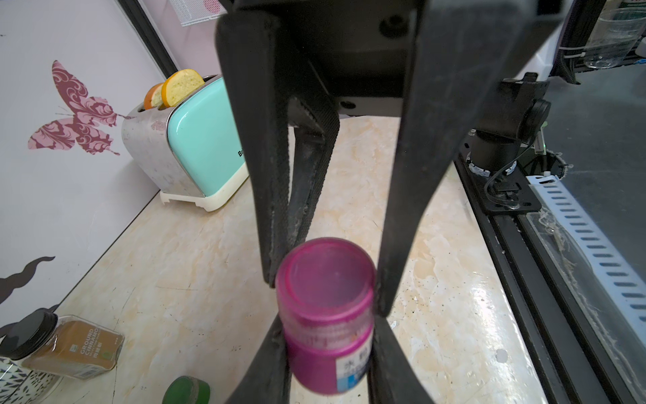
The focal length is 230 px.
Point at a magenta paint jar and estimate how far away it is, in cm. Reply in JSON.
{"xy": [326, 353], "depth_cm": 6.5}
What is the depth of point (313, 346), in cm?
6.6
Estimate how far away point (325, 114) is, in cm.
10.1
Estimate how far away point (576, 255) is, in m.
0.275
